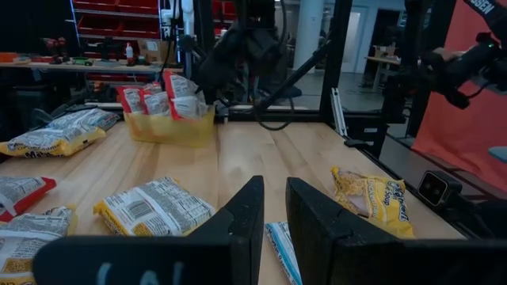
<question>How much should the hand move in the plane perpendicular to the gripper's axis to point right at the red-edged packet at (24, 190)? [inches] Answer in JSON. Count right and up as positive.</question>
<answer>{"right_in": -12.8, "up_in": -4.7}</answer>
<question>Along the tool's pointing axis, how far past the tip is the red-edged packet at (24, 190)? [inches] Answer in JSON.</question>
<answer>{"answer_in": 8.1}</answer>
